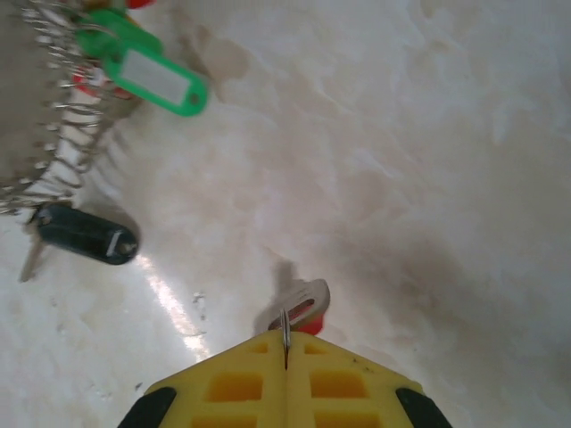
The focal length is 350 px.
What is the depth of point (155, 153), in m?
0.19
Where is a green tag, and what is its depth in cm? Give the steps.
Location: (136, 67)
Edge pixels: (145, 99), (165, 59)
Size in the image = √((165 − 145)² + (99 − 59)²) = 45 px
True size ≈ 2.1 cm
Distance from the camera = focal length × true size / size in the image = 350 × 2.1 / 45 = 16.3 cm
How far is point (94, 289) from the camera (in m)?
0.19
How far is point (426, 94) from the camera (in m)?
0.17
